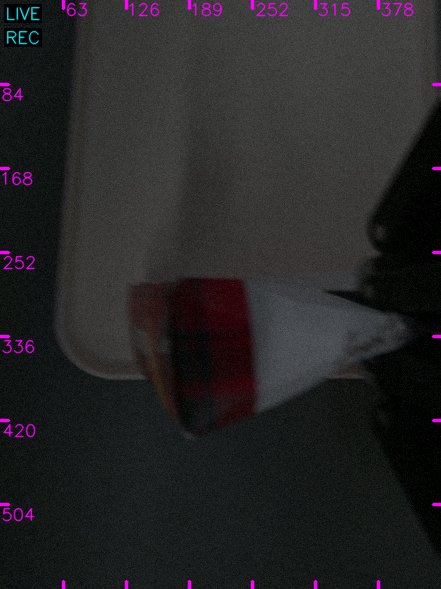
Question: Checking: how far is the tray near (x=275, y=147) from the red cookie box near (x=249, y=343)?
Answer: 0.201 metres

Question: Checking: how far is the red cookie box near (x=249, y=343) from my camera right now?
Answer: 0.090 metres

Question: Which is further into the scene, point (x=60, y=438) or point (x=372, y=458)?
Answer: point (x=372, y=458)

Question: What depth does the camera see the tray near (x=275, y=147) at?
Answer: 0.252 metres

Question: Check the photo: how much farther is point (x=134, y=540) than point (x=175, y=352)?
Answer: 0.126 metres

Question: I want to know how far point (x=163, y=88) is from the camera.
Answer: 0.238 metres

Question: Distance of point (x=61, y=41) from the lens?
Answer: 0.228 metres

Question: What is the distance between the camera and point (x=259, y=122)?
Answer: 0.251 metres

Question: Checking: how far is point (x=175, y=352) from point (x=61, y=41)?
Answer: 0.244 metres

